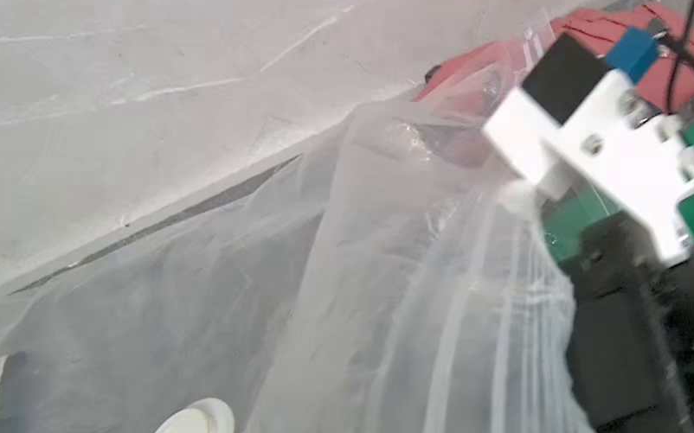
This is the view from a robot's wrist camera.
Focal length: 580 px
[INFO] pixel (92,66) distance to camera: 49.7 centimetres.
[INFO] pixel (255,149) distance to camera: 57.8 centimetres.
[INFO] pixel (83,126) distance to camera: 51.4 centimetres.
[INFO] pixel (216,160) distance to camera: 56.9 centimetres.
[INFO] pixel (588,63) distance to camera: 18.7 centimetres.
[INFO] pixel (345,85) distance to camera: 58.6 centimetres.
